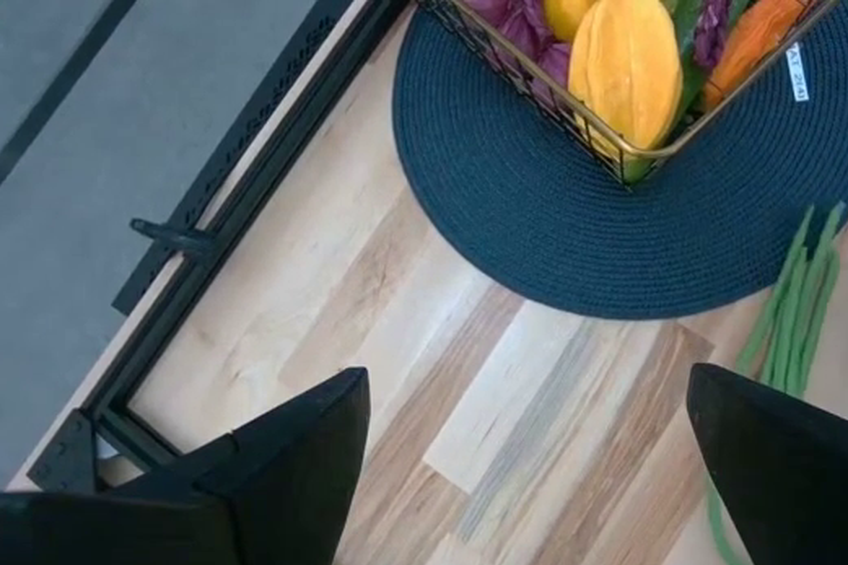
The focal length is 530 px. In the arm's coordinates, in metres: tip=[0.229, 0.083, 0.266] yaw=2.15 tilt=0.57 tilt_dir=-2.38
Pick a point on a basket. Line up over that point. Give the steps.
Basket: at (632, 162)
Where the gripper would land: (541, 407)
Error right in the image ≈ 0.062 m
Error up in the image ≈ 0.149 m
Image right, in the arm's axes = (cos(yaw), sin(yaw)) = (cos(2.15), sin(2.15)) = (-0.547, 0.837)
Image up, in the arm's axes = (-sin(yaw), cos(yaw)) = (-0.837, -0.547)
Move = error right · image right + error up · image up = 0.062 · (-0.547, 0.837) + 0.149 · (-0.837, -0.547) = (-0.159, -0.030) m
New position = tip + move = (0.229, 0.083) + (-0.159, -0.030) = (0.070, 0.053) m
Length of the move = √((-0.159)² + (-0.030)²) = 0.162 m
Already lined up (within 0.02 m)? 0.162 ≥ 0.02, so no
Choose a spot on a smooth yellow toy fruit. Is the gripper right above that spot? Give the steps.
Smooth yellow toy fruit: at (625, 62)
Where the gripper would land: (541, 407)
Error right in the image ≈ 0.058 m
Error up in the image ≈ 0.201 m
Image right, in the arm's axes = (cos(yaw), sin(yaw)) = (cos(2.15), sin(2.15)) = (-0.547, 0.837)
Image up, in the arm's axes = (-sin(yaw), cos(yaw)) = (-0.837, -0.547)
Move = error right · image right + error up · image up = 0.058 · (-0.547, 0.837) + 0.201 · (-0.837, -0.547) = (-0.200, -0.061) m
New position = tip + move = (0.229, 0.083) + (-0.200, -0.061) = (0.029, 0.022) m
Length of the move = √((-0.200)² + (-0.061)²) = 0.209 m
Lined up (within 0.02 m)? 0.209 ≥ 0.02, so no
